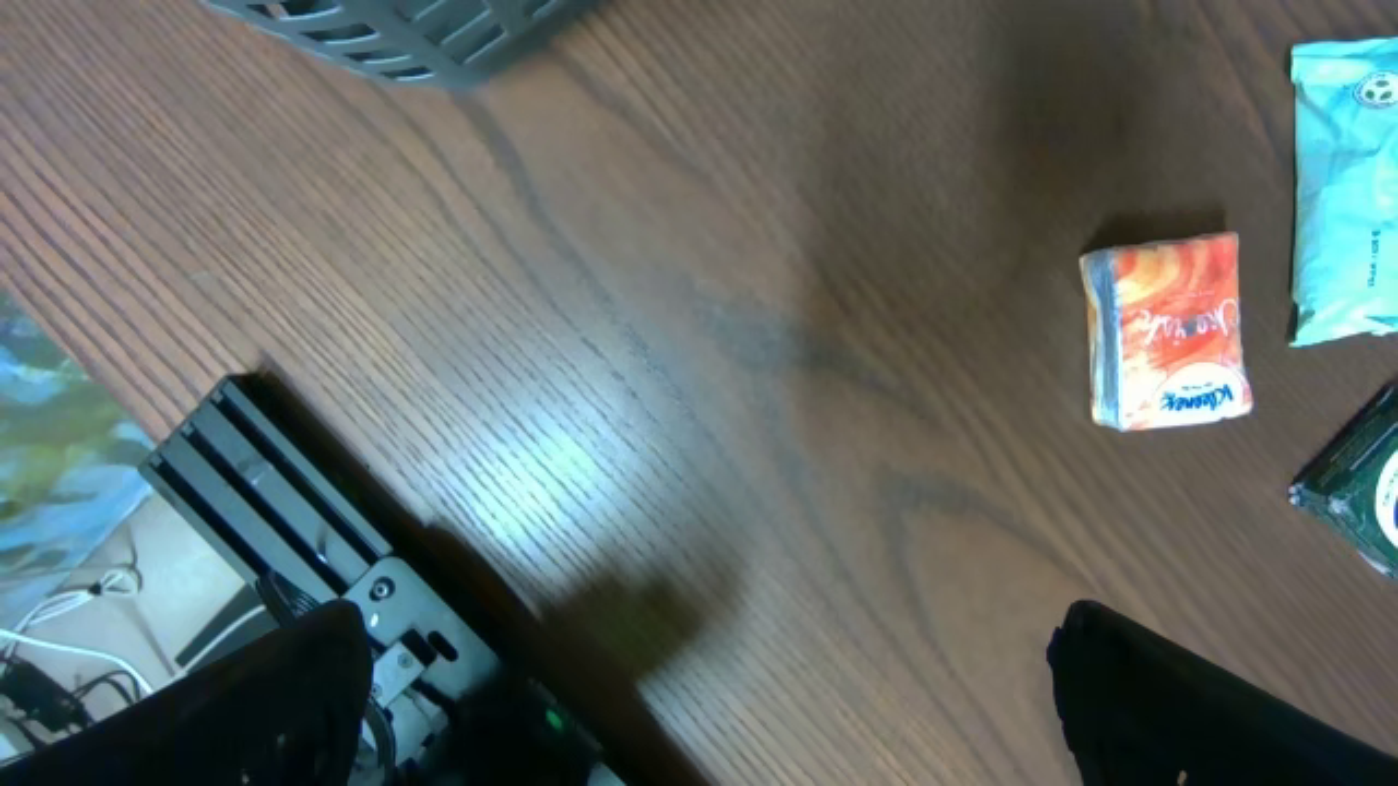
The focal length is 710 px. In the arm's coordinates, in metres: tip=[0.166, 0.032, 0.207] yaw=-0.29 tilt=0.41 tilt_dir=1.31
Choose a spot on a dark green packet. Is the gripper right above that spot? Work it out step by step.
Dark green packet: pixel (1346, 481)
Spot straight below the gripper: (709, 445)
Gap right in the image ≈ 0.260 m
Gap up in the image ≈ -0.009 m
Image right, in the arm's axes = (cos(yaw), sin(yaw)) = (cos(-0.29), sin(-0.29)) = (0.958, -0.286)
Image up, in the arm's axes = (-sin(yaw), cos(yaw)) = (0.286, 0.958)
Move = gap right * image right + gap up * image up = 0.260 * (0.958, -0.286) + (-0.009) * (0.286, 0.958) = (0.247, -0.083) m
Target = tip + move = (0.166, 0.032) + (0.247, -0.083) = (0.413, -0.051) m
Distance to move = sqrt(0.247^2 + (-0.083)^2) = 0.261 m
Lined up (within 0.02 m)? 0.261 >= 0.02, so no
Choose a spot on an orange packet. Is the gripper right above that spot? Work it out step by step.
Orange packet: pixel (1163, 284)
Spot straight below the gripper: (709, 445)
Gap right in the image ≈ 0.172 m
Gap up in the image ≈ 0.069 m
Image right, in the arm's axes = (cos(yaw), sin(yaw)) = (cos(-0.29), sin(-0.29)) = (0.958, -0.286)
Image up, in the arm's axes = (-sin(yaw), cos(yaw)) = (0.286, 0.958)
Move = gap right * image right + gap up * image up = 0.172 * (0.958, -0.286) + 0.069 * (0.286, 0.958) = (0.185, 0.017) m
Target = tip + move = (0.166, 0.032) + (0.185, 0.017) = (0.351, 0.049) m
Distance to move = sqrt(0.185^2 + 0.017^2) = 0.186 m
Lined up (within 0.02 m)? 0.186 >= 0.02, so no
